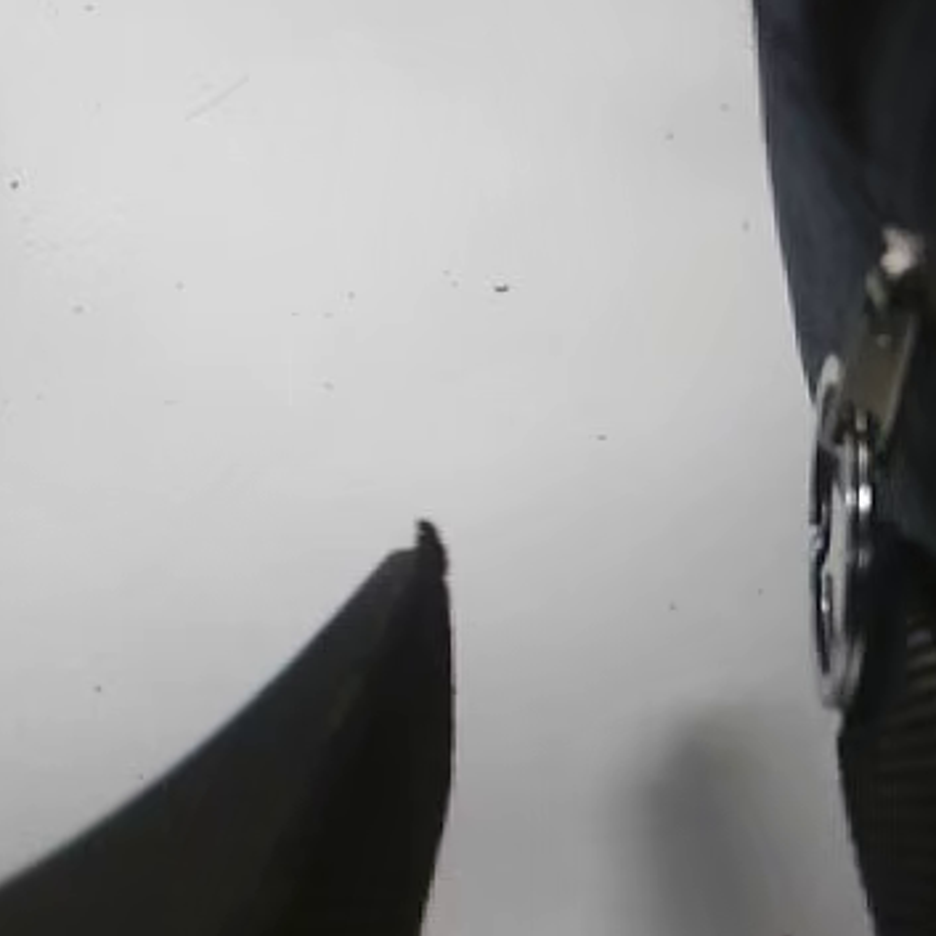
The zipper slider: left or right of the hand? Right
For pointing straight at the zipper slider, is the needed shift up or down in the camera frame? Up
